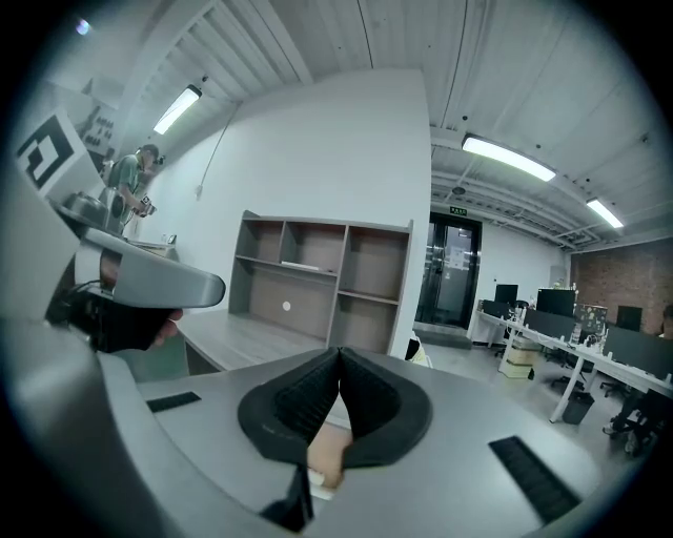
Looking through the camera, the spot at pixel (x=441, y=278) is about 317.0 cm away.
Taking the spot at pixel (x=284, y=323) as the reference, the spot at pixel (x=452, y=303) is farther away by 222.3 cm.
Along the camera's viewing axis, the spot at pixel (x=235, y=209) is 99.0 cm out.
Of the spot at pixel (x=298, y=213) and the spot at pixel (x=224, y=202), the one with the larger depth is the spot at pixel (x=224, y=202).
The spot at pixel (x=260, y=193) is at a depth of 93.3 cm.
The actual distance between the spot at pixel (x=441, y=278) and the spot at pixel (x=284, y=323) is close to 346.7 cm.
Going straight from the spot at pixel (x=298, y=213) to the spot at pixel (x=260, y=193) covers 35.8 cm.
